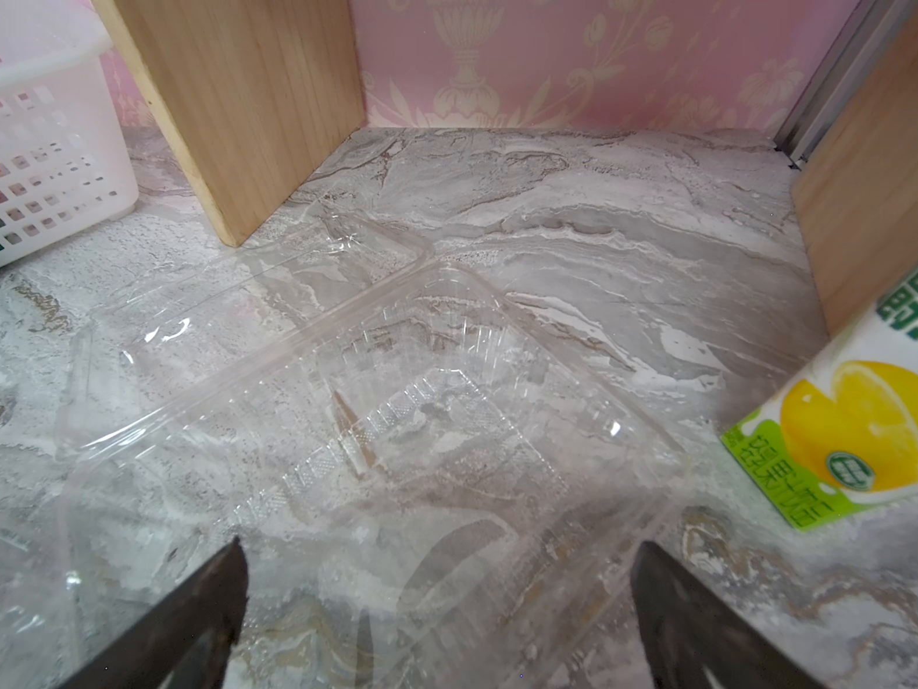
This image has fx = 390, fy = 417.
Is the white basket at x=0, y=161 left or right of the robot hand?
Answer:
Left.
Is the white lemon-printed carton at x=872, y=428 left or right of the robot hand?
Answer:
Right.
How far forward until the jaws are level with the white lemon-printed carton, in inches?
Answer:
1.6 inches.
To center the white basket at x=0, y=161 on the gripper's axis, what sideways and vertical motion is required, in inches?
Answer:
10.2 inches to the left; 2.9 inches up.
